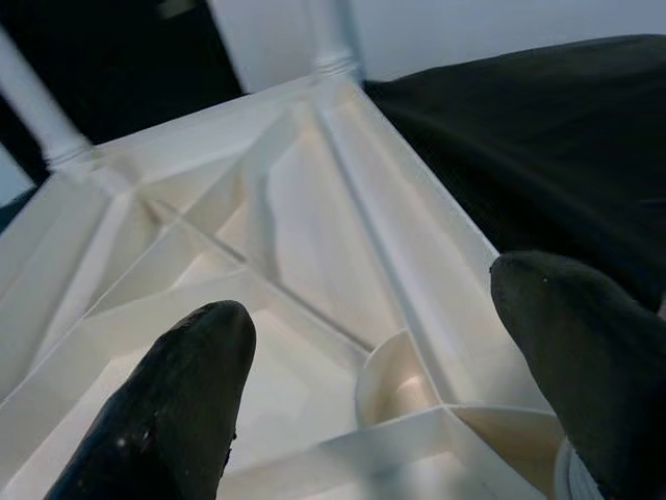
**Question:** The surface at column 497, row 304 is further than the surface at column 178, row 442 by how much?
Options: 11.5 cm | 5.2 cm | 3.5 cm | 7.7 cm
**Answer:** 3.5 cm

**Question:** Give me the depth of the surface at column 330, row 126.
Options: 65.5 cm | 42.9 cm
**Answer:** 42.9 cm

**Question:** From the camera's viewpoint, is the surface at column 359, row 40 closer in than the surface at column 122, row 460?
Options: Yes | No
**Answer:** No

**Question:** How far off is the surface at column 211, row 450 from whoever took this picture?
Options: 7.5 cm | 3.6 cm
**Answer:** 7.5 cm

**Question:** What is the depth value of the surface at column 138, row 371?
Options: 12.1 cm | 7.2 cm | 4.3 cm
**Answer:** 7.2 cm

